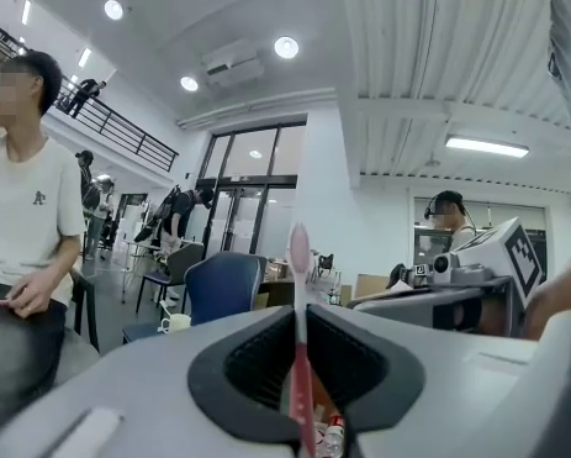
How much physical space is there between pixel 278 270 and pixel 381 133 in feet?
9.145

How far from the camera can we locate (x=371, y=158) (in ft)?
9.211

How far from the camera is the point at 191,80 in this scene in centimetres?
378.9

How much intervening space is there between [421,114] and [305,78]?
3.690m

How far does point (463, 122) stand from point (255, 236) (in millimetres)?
4254

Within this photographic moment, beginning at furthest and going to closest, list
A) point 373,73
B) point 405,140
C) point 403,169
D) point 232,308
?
1. point 403,169
2. point 405,140
3. point 373,73
4. point 232,308

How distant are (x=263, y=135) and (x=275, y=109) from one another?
825 mm

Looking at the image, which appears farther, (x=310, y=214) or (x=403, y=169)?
(x=310, y=214)

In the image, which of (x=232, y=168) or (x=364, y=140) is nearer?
(x=364, y=140)

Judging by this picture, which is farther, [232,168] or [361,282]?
[232,168]

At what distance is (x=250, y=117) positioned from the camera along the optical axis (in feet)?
15.605

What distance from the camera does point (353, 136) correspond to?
6.611 ft

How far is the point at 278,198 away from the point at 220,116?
3.313 metres

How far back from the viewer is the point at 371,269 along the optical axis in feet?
10.269

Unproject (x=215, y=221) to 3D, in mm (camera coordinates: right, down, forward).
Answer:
(-1909, -186, 4922)

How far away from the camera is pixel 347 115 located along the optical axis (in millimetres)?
1690

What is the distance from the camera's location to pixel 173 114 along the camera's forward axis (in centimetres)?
510.0

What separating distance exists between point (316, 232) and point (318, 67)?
391.6 cm

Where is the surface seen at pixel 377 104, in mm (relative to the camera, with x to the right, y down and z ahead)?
(979, -1332, 1597)

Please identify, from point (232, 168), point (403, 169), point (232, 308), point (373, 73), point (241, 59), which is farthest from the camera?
point (232, 168)

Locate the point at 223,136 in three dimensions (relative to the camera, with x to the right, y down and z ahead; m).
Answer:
(-2.053, -2.989, 5.535)

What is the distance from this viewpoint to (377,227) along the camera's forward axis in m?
3.232

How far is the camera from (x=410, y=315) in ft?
0.371
